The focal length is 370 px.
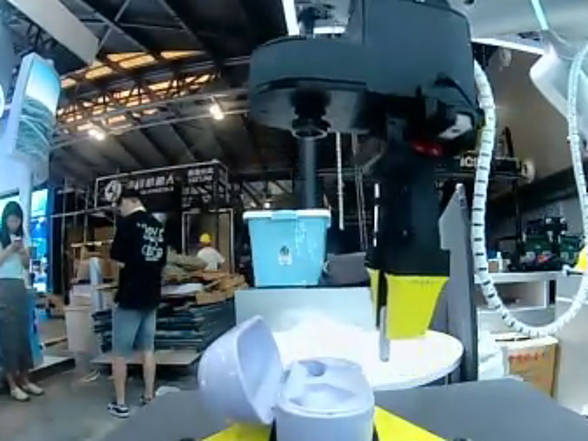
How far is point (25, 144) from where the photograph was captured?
2709mm

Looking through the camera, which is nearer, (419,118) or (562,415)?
(419,118)

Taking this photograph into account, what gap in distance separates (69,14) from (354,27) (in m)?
4.401

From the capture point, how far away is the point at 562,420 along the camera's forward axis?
1.146ft

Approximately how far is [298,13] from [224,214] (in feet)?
12.116

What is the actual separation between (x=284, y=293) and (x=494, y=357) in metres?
0.819

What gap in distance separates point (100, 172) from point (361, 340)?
22.249 ft

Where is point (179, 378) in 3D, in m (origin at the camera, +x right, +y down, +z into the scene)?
(-0.951, 1.246, 2.681)

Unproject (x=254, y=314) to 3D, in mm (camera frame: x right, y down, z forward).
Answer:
(-160, 370, 1434)

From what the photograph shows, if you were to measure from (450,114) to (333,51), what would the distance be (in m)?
0.057

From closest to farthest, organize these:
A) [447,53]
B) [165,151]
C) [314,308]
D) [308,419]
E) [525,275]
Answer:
[308,419]
[447,53]
[314,308]
[525,275]
[165,151]

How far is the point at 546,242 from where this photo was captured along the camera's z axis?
4.190 metres

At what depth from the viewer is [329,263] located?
144.1 cm

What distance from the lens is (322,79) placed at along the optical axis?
0.149m

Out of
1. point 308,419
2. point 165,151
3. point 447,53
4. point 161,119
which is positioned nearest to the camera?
point 308,419

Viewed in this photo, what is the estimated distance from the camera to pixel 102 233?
6195 mm

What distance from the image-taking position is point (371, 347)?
1.016m

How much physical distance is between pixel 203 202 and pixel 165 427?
5772mm

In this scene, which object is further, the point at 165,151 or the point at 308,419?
the point at 165,151

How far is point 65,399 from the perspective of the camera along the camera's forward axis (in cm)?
214.9

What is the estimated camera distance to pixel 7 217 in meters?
2.425

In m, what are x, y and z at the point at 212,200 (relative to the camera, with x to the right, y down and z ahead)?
(-1.350, -0.352, 6.038)
